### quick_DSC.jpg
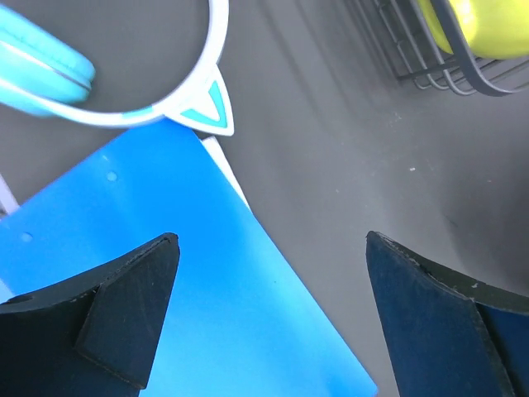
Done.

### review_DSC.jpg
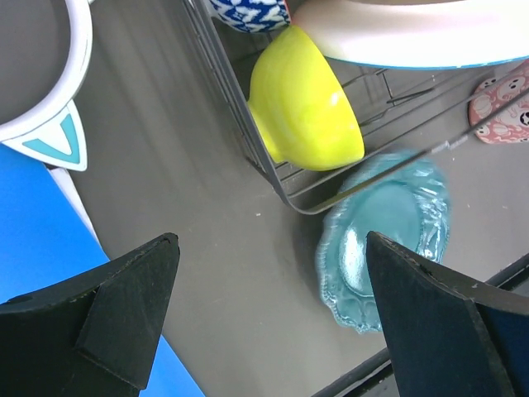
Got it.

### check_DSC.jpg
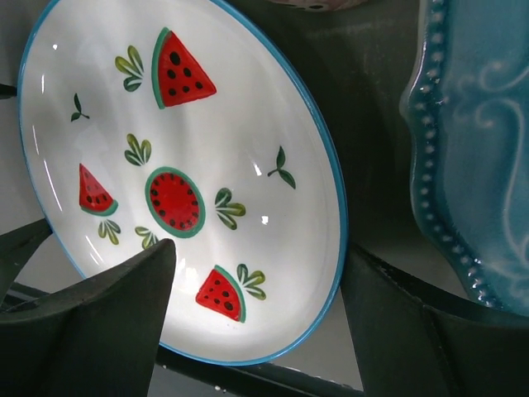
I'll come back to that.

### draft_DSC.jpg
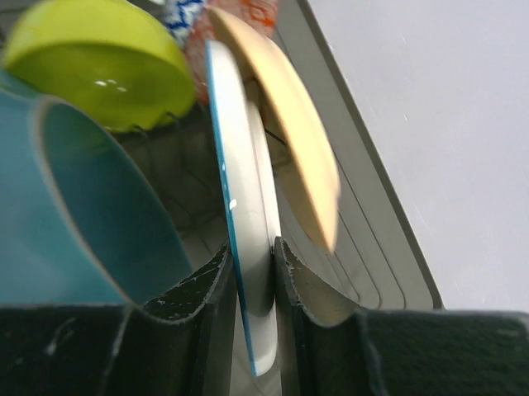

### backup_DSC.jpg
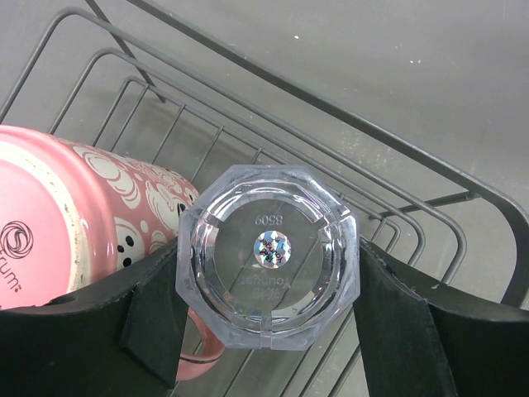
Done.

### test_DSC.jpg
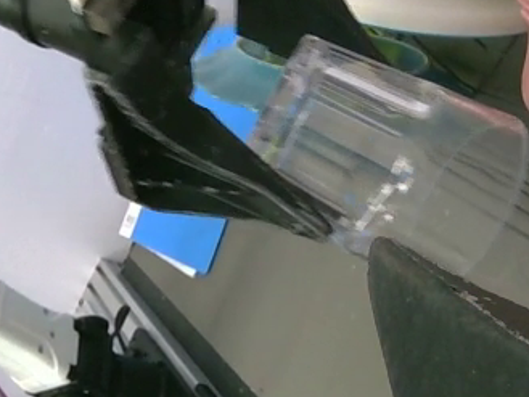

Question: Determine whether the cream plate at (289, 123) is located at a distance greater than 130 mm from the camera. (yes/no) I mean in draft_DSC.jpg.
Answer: Yes.

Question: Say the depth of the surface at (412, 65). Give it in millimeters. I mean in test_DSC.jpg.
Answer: Its depth is about 445 mm.

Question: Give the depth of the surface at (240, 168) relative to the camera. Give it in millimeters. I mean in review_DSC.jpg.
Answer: 312 mm.

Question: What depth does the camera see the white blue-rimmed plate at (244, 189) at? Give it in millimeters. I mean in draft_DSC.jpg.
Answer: That's 120 mm.

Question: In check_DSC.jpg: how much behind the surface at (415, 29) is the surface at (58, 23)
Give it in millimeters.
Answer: 51 mm more distance.

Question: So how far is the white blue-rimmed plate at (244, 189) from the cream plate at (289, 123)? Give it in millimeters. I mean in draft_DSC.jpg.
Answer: Approximately 56 mm.

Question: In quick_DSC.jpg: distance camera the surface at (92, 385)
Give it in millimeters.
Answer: Somewhere near 83 mm.

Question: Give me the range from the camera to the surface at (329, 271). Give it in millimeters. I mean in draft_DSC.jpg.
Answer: It's about 411 mm away.

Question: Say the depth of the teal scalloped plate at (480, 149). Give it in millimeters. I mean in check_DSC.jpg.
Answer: Somewhere near 97 mm.

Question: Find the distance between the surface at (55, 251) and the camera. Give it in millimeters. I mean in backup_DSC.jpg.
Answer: Roughly 94 mm from the viewpoint.

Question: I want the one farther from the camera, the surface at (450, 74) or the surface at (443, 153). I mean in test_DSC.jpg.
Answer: The surface at (450, 74) is farther.

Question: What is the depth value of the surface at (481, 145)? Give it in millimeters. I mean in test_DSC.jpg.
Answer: I'd say 229 mm.

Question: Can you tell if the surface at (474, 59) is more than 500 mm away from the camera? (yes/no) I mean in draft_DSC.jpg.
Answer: No.

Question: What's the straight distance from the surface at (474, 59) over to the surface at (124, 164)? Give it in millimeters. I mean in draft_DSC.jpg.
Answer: The distance is about 380 mm.

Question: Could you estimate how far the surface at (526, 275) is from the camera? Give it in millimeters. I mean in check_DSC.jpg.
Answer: It's roughly 104 mm from the lens.

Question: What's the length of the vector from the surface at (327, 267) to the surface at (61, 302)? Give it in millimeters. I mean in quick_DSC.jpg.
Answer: My estimate is 237 mm.

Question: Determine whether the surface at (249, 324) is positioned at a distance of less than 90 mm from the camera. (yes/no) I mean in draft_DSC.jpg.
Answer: No.

